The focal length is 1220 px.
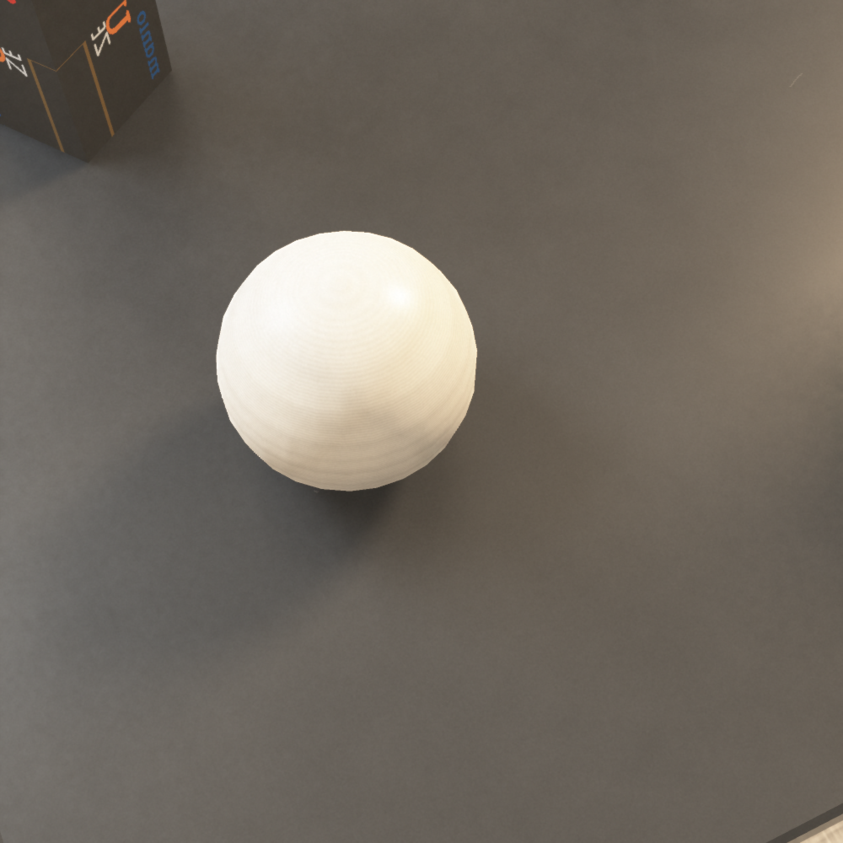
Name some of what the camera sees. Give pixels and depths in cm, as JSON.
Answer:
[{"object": "ball", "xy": [346, 361], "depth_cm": 28.1}]

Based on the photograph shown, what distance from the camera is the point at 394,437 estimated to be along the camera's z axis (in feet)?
0.951

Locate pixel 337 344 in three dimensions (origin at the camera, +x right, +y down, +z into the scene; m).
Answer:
(-0.019, -0.018, 0.281)

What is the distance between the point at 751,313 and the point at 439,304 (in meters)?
0.116

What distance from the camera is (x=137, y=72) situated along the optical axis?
394 millimetres

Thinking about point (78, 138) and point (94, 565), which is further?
point (78, 138)

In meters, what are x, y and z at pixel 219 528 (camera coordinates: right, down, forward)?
(-0.054, 0.029, 0.327)

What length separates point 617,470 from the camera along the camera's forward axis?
336 millimetres

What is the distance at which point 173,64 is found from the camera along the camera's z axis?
0.414m

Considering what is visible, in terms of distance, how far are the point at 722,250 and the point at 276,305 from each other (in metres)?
0.156

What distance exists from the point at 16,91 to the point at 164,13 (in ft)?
0.239

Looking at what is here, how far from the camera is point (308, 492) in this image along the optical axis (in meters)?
0.332

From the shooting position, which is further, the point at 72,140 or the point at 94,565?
the point at 72,140

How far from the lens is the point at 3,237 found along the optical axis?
0.377m

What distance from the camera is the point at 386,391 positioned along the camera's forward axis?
284 millimetres

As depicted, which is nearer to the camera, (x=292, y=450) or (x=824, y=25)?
(x=292, y=450)

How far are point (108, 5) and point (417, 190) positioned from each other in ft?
0.355

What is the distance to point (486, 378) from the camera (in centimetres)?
35.1
